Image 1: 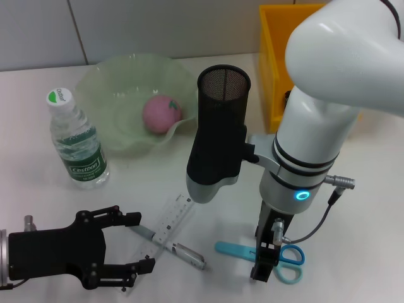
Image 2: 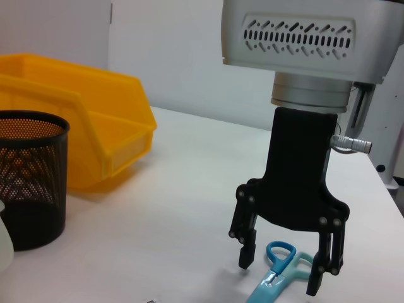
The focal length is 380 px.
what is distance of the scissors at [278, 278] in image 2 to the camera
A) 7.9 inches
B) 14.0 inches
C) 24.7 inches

B

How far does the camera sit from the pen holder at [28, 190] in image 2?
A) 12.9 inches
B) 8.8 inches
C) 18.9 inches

A

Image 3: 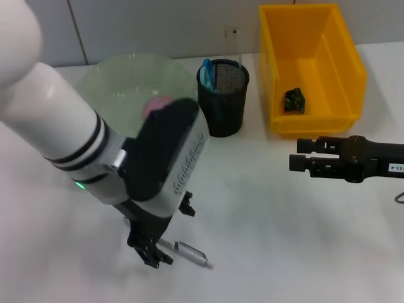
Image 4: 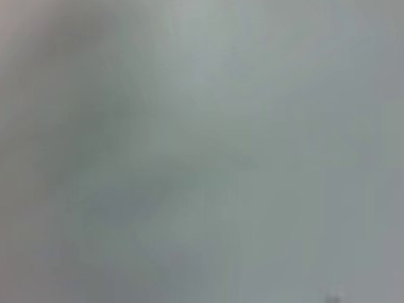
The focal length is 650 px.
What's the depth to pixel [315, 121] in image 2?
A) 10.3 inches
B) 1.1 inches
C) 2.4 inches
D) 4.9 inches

A

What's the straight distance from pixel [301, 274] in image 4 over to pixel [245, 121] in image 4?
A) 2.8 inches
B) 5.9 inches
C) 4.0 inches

A

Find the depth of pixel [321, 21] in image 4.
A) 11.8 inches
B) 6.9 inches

A

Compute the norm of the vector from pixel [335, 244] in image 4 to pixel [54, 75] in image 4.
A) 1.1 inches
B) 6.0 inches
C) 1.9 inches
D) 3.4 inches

B

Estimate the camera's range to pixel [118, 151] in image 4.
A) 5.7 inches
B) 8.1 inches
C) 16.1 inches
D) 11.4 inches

D

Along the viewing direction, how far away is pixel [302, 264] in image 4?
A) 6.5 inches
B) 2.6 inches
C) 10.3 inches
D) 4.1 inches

C

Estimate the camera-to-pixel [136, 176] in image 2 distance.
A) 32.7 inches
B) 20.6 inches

B

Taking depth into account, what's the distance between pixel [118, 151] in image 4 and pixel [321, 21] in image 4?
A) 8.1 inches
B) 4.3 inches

B

